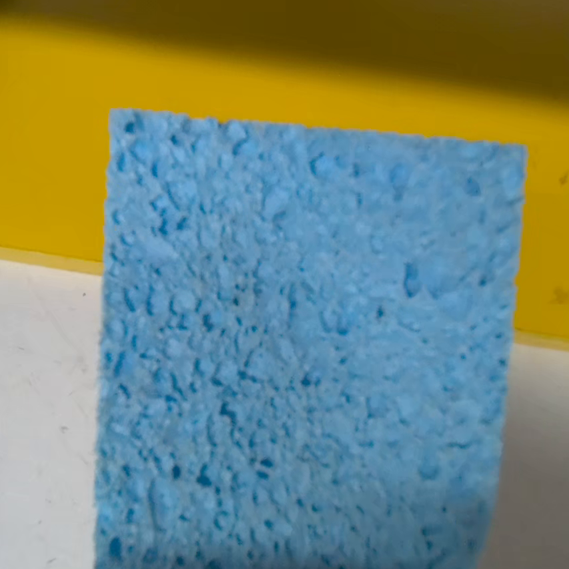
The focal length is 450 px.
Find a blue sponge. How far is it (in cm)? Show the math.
Location: (309, 288)
Edge pixels: (99, 425), (498, 457)
Apparent span = √((498 − 99)² + (457 − 425)²) = 400 px
Physical span ≈ 7.0 cm
Distance = focal length × physical span / apparent span = 450 × 7.0 / 400 = 7.9 cm
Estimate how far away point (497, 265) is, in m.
0.08
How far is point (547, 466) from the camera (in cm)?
17.1
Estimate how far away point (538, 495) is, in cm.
16.8
